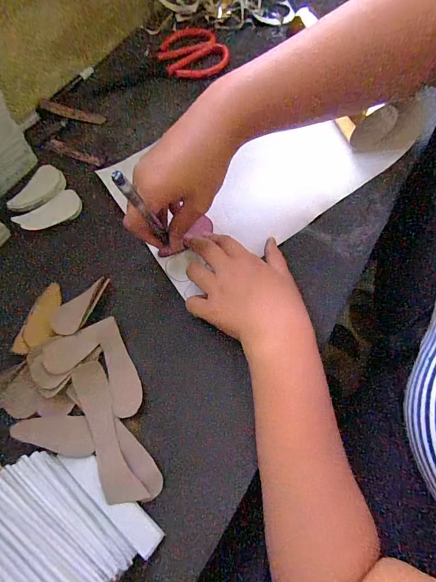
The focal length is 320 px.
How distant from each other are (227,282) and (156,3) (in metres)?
0.483

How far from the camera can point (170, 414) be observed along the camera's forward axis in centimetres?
26.5

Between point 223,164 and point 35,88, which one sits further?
point 35,88

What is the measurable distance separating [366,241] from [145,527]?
0.336 m

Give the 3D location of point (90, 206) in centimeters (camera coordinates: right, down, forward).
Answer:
(-14.7, -9.5, 36.1)

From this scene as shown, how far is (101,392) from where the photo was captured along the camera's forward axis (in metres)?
0.269

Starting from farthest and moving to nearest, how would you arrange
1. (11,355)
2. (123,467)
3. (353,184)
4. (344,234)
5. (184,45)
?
(184,45)
(353,184)
(344,234)
(11,355)
(123,467)

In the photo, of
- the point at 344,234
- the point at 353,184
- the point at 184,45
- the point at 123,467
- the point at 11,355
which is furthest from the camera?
the point at 184,45

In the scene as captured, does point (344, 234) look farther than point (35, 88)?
No

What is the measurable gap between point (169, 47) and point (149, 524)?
0.583 meters

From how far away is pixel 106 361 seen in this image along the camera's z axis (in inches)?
11.06

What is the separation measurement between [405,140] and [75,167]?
398 millimetres

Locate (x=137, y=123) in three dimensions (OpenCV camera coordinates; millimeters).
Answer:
(-109, -220, 430)

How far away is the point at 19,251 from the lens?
1.074 ft

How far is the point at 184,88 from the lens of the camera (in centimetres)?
45.7

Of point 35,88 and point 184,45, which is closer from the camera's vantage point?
point 35,88

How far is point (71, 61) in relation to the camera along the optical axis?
1.445 feet

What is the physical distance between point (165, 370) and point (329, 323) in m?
0.186

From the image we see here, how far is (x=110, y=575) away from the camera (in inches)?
7.36

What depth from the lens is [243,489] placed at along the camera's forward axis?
0.245m

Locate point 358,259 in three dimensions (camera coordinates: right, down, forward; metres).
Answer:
(0.147, -0.031, 0.348)

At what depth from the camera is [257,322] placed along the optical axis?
264 mm
